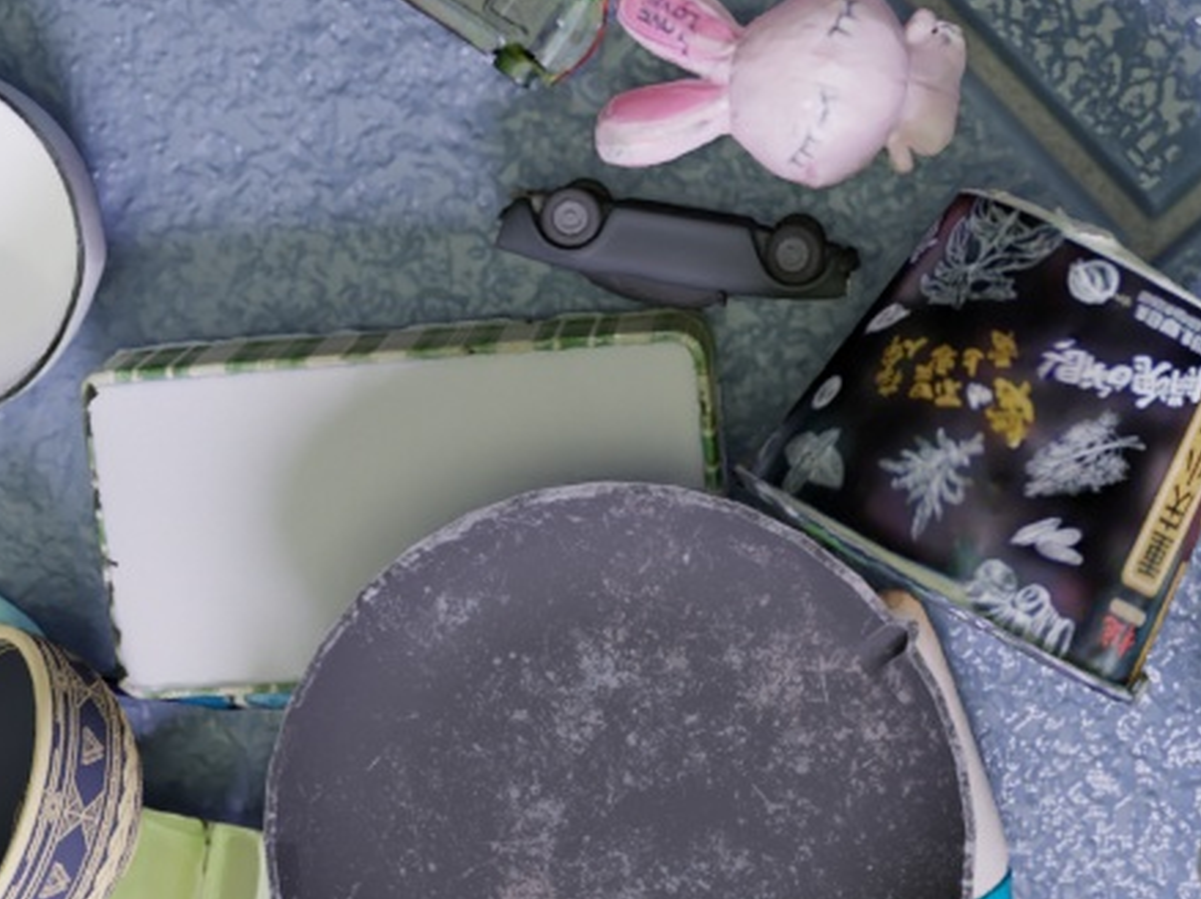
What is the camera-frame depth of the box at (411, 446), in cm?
81.3
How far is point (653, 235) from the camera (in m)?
0.76
